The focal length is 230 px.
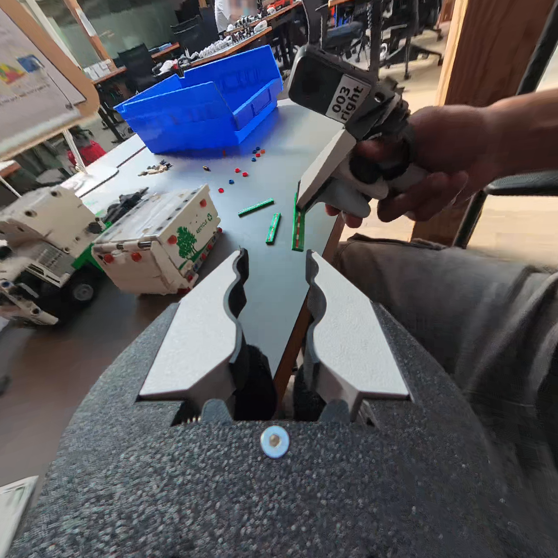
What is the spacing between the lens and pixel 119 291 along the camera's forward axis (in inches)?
10.54

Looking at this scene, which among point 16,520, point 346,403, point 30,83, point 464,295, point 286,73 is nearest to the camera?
point 346,403

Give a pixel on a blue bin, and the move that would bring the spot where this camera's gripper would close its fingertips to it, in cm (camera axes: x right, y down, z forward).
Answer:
[205, 102], offset (-12.7, -29.1, 25.3)

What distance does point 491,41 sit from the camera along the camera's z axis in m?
0.469

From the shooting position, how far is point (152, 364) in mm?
70

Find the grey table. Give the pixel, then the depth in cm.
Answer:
(271,302), 20.1 cm

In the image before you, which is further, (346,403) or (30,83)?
(30,83)

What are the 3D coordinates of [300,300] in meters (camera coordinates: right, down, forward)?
(0.017, 0.018, 0.194)

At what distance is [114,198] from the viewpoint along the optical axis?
445mm

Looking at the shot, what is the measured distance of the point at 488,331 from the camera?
263mm

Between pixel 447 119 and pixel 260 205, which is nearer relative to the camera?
pixel 447 119

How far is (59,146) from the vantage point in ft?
11.112

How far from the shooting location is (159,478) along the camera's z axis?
0.044 m

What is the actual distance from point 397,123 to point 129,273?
0.256 metres

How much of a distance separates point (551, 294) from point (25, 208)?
1.773ft

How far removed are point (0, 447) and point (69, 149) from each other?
4806 millimetres

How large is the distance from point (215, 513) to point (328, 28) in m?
3.893

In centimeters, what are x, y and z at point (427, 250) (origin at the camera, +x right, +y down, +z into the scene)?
(23.6, -4.6, 37.2)

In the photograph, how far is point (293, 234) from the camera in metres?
0.166

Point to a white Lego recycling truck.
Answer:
(157,241)
